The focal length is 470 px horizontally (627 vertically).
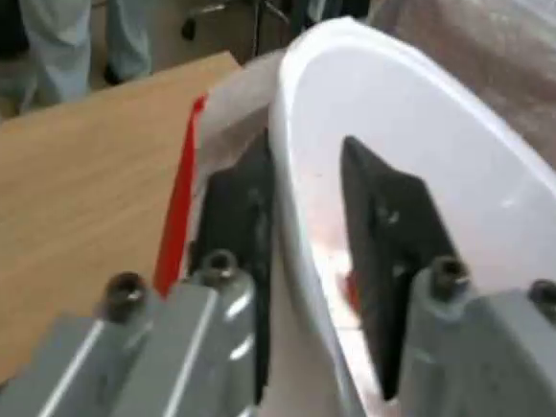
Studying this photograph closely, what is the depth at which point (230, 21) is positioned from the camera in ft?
7.207

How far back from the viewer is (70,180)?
1.750ft

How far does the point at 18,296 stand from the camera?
0.449 m

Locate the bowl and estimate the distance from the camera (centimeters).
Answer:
(430, 133), 21.8 centimeters

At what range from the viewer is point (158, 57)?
1926mm

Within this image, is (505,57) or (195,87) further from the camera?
(195,87)

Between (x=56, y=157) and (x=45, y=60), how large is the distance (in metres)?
0.895

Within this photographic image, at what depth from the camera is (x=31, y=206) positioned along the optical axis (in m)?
0.503

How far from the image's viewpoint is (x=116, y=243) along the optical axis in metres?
0.504

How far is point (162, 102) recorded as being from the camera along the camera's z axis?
2.089 ft

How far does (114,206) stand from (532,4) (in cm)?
43.3

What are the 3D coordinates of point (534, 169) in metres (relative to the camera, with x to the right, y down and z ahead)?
(0.122, -0.014, 0.221)

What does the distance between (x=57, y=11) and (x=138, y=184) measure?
0.863 meters

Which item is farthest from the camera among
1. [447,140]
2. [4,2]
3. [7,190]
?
[4,2]

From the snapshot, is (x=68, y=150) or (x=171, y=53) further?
(x=171, y=53)

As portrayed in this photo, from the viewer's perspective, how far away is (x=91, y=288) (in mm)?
471

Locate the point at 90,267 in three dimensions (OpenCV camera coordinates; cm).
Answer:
(-19.3, 4.5, 48.2)

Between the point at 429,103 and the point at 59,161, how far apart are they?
46.4 cm
